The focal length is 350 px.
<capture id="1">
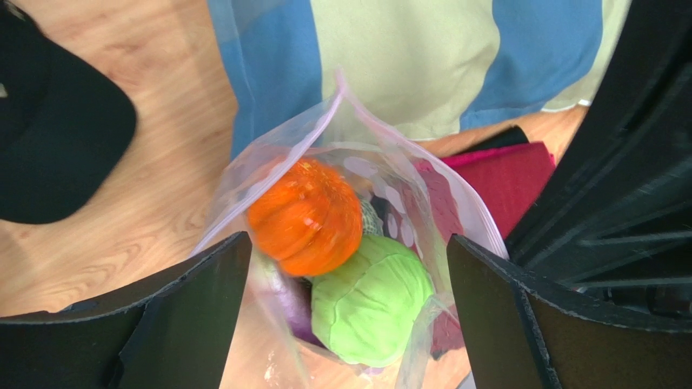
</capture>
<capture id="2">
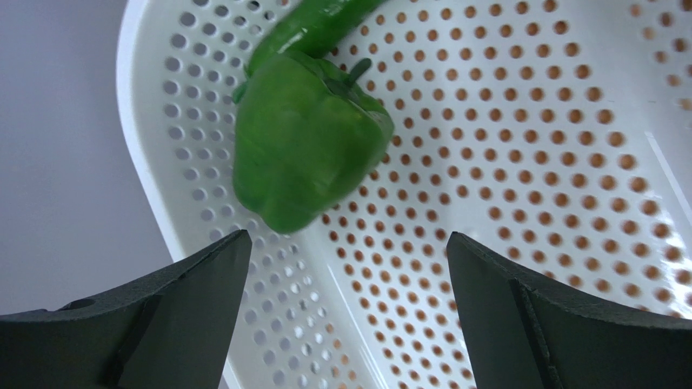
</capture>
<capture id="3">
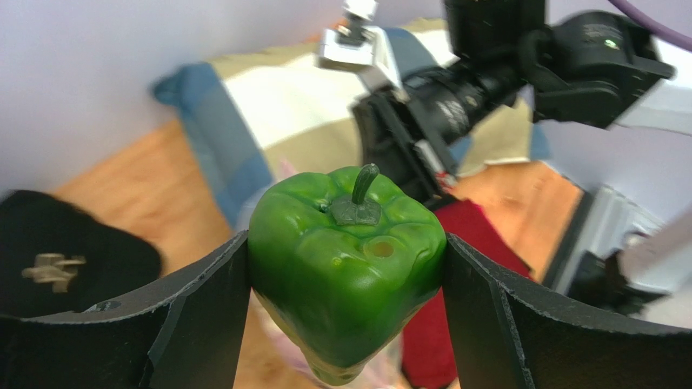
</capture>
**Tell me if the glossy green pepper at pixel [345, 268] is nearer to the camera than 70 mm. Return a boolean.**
false

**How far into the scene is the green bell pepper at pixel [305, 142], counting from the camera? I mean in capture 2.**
approx. 152 mm

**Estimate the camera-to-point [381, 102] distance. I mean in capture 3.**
approx. 265 mm

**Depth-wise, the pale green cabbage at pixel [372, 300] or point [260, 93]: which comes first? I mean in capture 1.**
the pale green cabbage at pixel [372, 300]

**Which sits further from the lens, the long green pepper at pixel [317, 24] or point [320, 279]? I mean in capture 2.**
point [320, 279]

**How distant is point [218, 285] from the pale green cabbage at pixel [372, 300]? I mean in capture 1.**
approx. 143 mm

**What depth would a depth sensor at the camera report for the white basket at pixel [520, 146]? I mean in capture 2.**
approx. 178 mm

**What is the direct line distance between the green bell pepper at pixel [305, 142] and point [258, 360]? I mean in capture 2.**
approx. 109 mm

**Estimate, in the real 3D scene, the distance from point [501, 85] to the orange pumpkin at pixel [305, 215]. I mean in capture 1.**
approx. 323 mm

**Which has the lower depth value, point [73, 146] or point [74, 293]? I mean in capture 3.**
point [74, 293]

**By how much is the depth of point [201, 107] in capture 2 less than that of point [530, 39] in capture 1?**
195 mm

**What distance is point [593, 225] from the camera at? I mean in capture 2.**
approx. 173 mm

